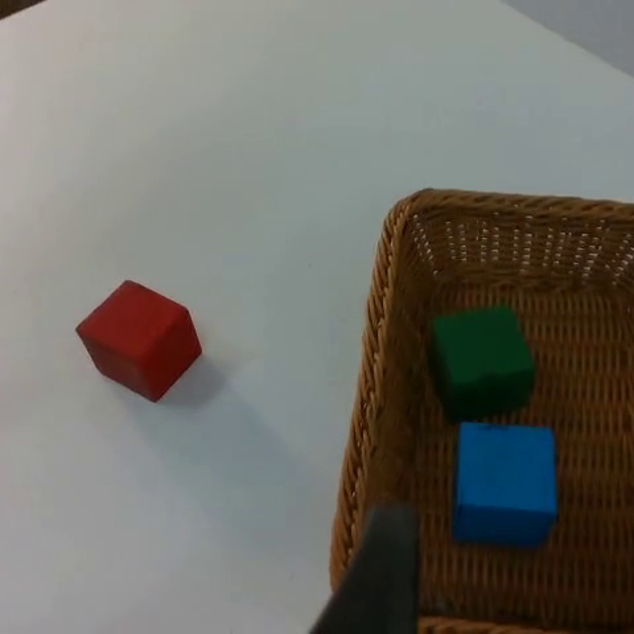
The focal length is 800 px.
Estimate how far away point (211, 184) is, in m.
0.65
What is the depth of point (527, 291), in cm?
55.9
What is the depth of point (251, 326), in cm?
56.1
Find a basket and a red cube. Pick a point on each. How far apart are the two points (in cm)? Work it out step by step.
Basket: pixel (540, 200), depth ≈ 53.2 cm
Red cube: pixel (139, 337), depth ≈ 49.5 cm
Difference across the image ≈ 27.0 cm
Depth difference = 53.2 - 49.5 = 3.7 cm
Straight-line distance = √(difference across the image² + depth difference²) = √(27.0² + 3.7²) = 27.3 cm
